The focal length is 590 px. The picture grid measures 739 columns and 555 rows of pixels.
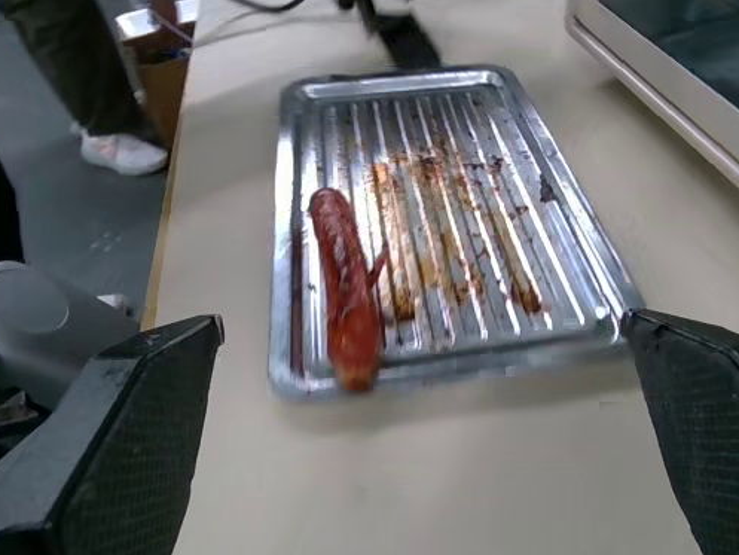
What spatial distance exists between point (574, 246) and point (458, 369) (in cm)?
8.4

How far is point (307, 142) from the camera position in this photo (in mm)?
326

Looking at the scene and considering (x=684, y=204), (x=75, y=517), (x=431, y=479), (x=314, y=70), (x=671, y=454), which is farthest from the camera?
(x=314, y=70)

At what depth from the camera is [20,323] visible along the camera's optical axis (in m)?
0.41

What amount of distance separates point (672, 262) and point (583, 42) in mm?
154

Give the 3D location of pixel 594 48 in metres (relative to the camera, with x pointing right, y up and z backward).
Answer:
(0.127, 0.130, -0.325)

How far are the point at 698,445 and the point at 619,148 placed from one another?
269 mm

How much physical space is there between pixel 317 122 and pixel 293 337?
15.7cm

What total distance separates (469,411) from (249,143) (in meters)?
0.21

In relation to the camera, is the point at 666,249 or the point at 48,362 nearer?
the point at 666,249

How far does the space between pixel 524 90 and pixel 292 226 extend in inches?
6.74

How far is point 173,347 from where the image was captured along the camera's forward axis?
83 millimetres

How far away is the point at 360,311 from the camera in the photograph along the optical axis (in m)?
0.22

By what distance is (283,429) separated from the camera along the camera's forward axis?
0.689 feet

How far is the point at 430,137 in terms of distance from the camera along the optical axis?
0.32 meters

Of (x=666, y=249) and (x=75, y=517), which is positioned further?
(x=666, y=249)

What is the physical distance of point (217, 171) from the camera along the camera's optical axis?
0.32 meters

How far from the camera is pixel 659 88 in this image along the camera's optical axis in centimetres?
27.4

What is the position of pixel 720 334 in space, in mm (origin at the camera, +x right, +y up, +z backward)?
(48, -8, -78)

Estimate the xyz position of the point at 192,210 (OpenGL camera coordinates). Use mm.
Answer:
(-87, 33, -296)

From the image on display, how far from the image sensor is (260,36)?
1.434 feet

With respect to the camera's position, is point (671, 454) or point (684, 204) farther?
point (684, 204)

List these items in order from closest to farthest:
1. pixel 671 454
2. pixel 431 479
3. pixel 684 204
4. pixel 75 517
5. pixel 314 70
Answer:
pixel 75 517 → pixel 671 454 → pixel 431 479 → pixel 684 204 → pixel 314 70
